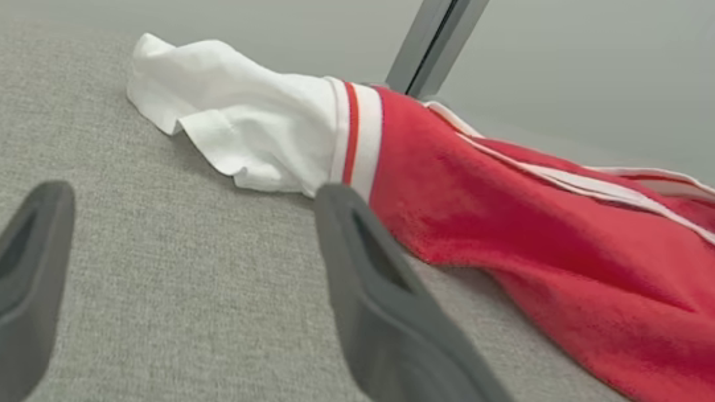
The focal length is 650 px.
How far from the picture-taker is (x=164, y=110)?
28.7 centimetres

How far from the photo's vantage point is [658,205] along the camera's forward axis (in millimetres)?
320

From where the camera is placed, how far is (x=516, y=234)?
0.264 metres

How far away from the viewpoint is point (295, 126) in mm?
258

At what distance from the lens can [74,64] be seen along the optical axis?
315 mm

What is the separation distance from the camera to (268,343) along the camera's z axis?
0.213 metres

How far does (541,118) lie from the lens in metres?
0.806

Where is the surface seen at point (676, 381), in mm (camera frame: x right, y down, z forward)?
(111, 64, 261)

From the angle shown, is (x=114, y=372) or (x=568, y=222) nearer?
(x=114, y=372)

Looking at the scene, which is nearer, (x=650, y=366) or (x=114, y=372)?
(x=114, y=372)

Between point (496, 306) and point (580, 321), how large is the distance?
3.0 centimetres

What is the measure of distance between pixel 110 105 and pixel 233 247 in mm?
108

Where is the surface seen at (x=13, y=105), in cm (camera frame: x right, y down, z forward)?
(-15.1, -4.2, 26.2)

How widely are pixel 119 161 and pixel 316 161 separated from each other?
82 millimetres

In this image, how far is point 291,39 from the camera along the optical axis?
0.698 meters

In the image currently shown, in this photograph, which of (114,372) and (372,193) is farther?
(372,193)

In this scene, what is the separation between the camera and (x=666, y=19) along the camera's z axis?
0.751 m

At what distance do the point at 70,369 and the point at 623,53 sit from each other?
28.80 inches

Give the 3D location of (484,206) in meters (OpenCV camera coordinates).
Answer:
(0.047, 0.002, 0.261)

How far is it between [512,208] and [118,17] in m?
0.531

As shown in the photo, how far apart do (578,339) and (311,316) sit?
0.327 ft
